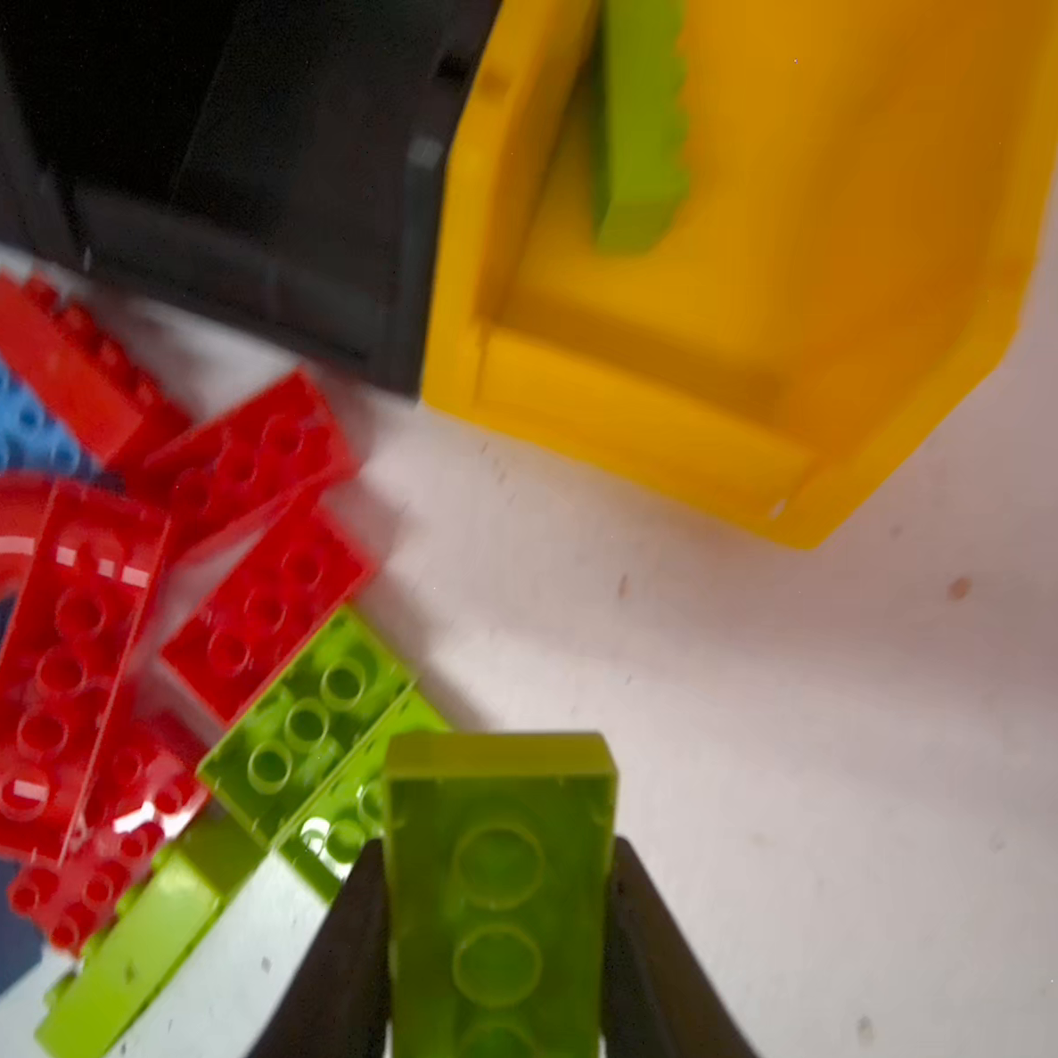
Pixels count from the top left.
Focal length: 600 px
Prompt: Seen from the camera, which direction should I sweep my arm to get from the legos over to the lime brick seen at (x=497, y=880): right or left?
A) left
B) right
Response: B

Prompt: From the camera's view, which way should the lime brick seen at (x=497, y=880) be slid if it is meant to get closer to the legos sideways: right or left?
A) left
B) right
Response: A

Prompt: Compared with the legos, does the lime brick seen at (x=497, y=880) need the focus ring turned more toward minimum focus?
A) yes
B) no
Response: A

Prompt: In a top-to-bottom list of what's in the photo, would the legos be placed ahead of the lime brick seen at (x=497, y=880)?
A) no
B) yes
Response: B

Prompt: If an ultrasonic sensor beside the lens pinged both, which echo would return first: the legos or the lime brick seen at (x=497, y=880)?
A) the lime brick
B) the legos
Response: A

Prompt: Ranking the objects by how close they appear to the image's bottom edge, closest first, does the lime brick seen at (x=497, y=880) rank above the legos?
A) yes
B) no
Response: A

